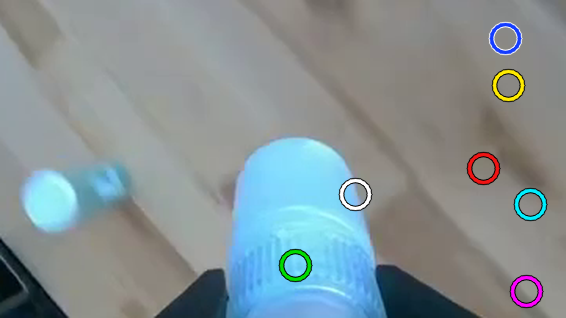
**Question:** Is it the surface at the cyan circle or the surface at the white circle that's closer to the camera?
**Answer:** the surface at the white circle

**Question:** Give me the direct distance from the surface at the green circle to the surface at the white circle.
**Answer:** 3.7 centimeters

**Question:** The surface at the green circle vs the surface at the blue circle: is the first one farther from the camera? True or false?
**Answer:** false

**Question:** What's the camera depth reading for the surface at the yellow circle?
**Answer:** 24.1 centimeters

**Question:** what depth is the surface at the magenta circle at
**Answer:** 25.1 centimeters

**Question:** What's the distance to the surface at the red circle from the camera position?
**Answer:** 24.8 centimeters

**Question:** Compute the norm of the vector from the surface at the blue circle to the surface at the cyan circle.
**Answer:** 7.8 centimeters

